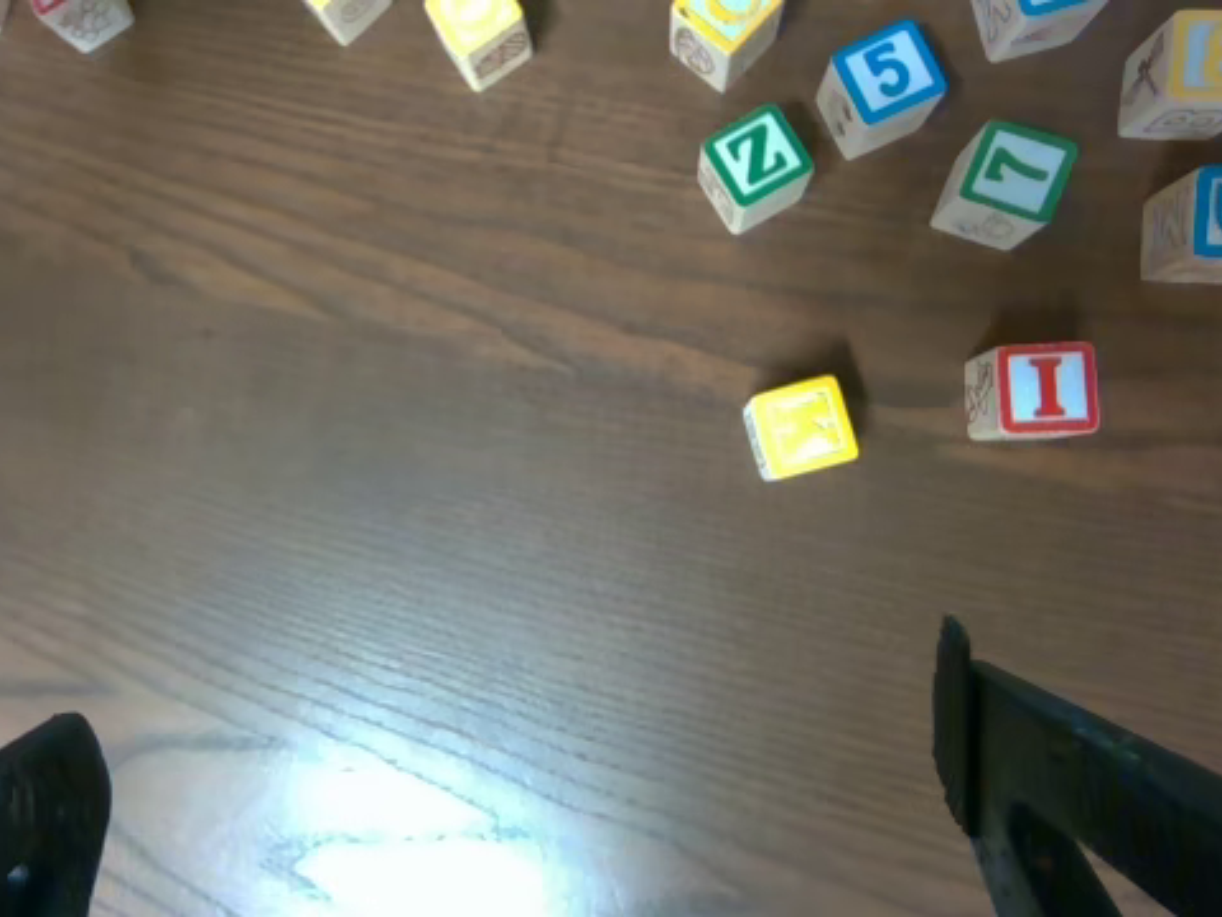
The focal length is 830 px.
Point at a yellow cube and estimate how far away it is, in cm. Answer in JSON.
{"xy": [798, 424], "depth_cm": 28.7}
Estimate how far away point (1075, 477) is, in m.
0.297
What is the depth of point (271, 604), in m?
0.353
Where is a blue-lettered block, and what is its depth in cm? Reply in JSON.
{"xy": [884, 87], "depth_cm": 28.7}
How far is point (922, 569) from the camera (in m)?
0.304
